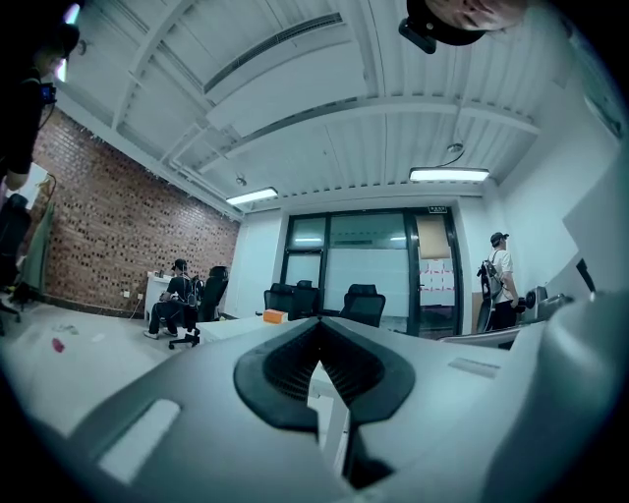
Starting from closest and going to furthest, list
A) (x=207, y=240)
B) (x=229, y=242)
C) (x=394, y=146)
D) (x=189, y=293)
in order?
(x=189, y=293) < (x=394, y=146) < (x=207, y=240) < (x=229, y=242)

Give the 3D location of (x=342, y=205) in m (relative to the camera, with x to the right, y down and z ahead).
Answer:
(0.513, -0.795, 2.812)

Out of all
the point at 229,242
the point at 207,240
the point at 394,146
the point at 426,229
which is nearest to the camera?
the point at 394,146

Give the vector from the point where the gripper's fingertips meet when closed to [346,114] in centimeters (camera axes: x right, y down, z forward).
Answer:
(29.8, -139.6, 107.9)

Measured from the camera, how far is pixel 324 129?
5.088 feet

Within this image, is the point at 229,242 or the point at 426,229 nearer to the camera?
the point at 426,229

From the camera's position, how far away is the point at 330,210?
3045 mm

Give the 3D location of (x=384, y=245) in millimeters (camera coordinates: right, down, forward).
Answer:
(1260, -21, 2576)

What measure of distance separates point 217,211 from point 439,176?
13.326ft

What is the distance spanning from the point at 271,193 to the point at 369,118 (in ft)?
5.705

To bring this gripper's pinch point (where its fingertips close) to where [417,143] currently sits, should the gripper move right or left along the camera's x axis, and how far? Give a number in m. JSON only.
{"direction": "right", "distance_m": 1.325}

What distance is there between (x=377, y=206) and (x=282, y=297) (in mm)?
2363

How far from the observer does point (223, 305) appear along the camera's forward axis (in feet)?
9.815

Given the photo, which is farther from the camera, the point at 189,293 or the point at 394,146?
the point at 394,146

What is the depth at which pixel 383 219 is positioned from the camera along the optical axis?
2.710m

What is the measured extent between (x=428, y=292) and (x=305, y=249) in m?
2.421

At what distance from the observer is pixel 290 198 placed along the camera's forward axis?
3067 mm

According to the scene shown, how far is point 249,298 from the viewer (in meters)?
2.846

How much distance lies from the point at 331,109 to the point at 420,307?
9.956 feet

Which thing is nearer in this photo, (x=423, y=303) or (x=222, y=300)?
(x=423, y=303)

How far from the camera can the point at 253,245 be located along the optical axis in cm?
318.4

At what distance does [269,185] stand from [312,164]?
3.372 feet

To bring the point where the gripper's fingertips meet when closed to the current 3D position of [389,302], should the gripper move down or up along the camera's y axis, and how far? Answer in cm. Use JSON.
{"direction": "down", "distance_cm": 90.0}

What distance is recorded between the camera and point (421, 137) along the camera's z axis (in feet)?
4.525

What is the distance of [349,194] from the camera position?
2.617 metres

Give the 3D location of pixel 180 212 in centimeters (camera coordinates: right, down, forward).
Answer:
(-253.8, -62.8, 214.7)

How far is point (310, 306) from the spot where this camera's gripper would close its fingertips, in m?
2.555
